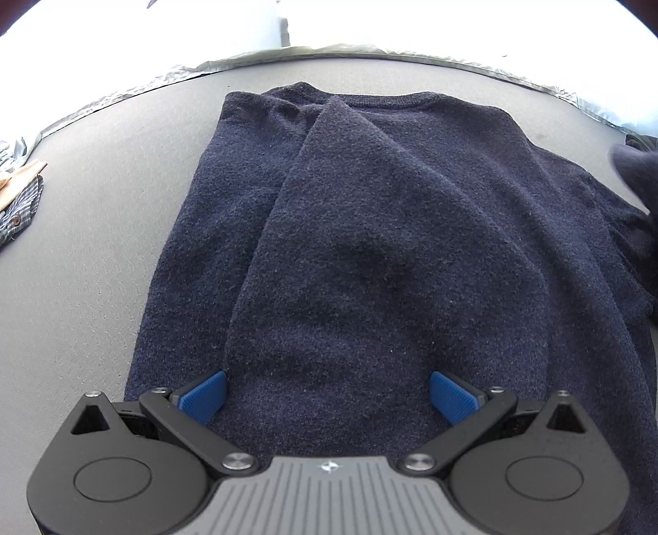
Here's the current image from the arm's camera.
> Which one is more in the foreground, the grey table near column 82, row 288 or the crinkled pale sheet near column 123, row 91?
the grey table
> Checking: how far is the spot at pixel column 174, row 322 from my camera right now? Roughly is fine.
roughly 15 centimeters
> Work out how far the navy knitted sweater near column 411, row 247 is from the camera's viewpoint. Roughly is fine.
roughly 15 centimeters
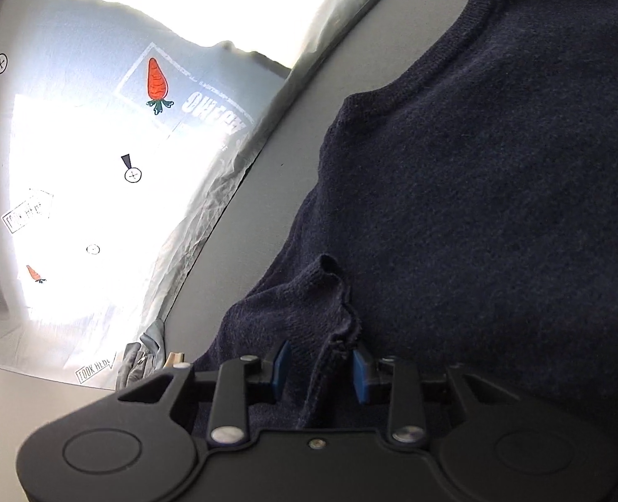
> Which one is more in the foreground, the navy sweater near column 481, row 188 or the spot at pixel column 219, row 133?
the navy sweater near column 481, row 188
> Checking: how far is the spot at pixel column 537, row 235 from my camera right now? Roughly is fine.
roughly 8 centimeters
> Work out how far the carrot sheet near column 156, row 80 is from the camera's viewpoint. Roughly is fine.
roughly 28 centimeters
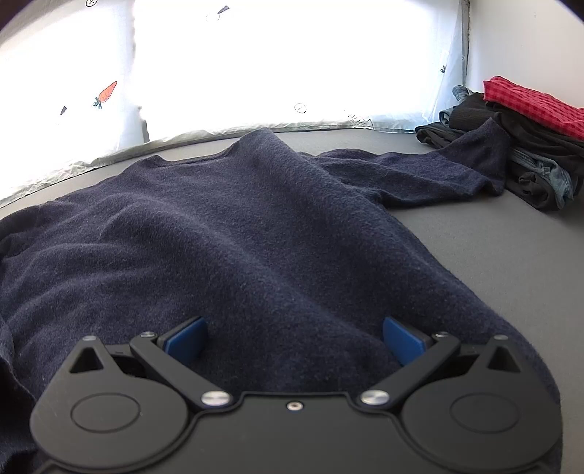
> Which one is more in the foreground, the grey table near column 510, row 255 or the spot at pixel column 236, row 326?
the spot at pixel column 236, row 326
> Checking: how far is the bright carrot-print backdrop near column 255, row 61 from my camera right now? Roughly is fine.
roughly 47 centimeters
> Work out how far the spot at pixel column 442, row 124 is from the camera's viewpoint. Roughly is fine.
roughly 47 centimeters
